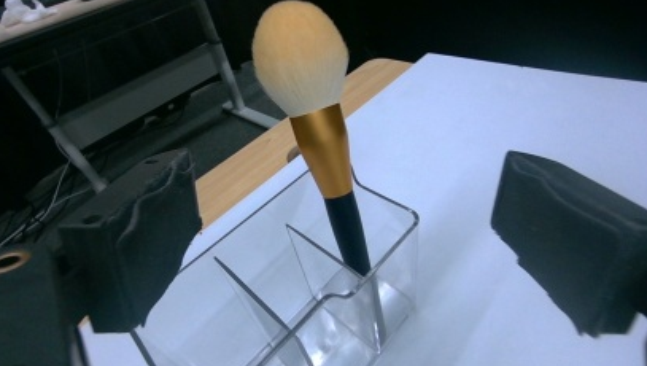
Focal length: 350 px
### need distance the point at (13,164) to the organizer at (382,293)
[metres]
~1.603 meters

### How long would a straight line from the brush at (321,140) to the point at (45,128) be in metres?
~1.567 meters

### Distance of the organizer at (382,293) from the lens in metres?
~0.172 meters

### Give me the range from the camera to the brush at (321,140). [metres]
~0.170 meters

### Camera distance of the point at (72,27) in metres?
~0.799 meters

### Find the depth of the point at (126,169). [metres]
~1.640 meters

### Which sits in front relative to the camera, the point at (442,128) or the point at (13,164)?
the point at (442,128)

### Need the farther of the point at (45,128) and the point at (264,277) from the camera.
the point at (45,128)

